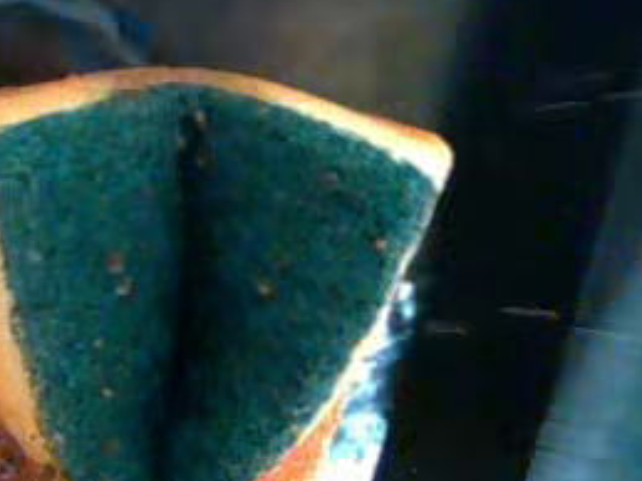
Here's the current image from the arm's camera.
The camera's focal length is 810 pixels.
Point <464, 142> sits 14.3cm from the camera.
The camera sees point <623, 154> at a depth of 15.8cm.
The image puts point <325, 85> at a depth of 12.9cm.
Point <102, 53> sits 11.2cm from the camera.
Point <613, 60> sits 15.2cm from the camera.
From the lens, point <449, 316> is about 15.2cm away.
The distance between the camera and point <256, 33> comes out to 12.2cm.
